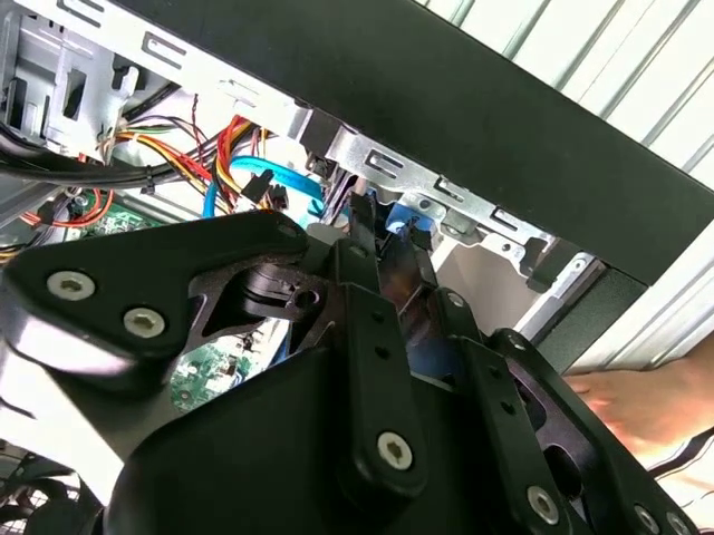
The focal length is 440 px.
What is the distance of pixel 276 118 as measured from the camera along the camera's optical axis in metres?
0.13

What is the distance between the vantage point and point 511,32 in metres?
0.27

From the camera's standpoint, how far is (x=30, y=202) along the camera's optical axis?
0.24 metres

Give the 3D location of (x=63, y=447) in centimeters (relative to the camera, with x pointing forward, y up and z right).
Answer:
(6.7, -2.8, -4.5)

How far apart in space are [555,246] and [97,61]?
23.3 cm

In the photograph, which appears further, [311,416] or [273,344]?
[273,344]

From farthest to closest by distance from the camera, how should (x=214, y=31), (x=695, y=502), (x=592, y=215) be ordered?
1. (x=695, y=502)
2. (x=592, y=215)
3. (x=214, y=31)

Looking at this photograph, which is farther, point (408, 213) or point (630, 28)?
point (630, 28)

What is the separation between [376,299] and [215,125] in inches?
9.32

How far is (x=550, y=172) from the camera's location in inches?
5.29

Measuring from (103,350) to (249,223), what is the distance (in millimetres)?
47

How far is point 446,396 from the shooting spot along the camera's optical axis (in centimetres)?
9.1

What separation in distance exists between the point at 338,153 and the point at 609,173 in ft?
0.28

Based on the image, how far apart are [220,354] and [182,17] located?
0.31m

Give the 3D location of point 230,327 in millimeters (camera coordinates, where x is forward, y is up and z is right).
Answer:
(110, -15, -31)

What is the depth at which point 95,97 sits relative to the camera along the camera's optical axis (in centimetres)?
23.0

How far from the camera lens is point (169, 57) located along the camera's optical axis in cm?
12.2

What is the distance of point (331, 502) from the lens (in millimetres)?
61

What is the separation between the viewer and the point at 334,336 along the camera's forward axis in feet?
0.30

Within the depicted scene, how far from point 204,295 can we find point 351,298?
0.100 feet

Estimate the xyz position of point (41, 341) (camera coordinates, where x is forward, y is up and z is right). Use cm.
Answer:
(6.3, -1.1, -4.5)

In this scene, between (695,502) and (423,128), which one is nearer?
(423,128)

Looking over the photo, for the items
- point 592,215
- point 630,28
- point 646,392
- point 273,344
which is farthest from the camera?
point 646,392
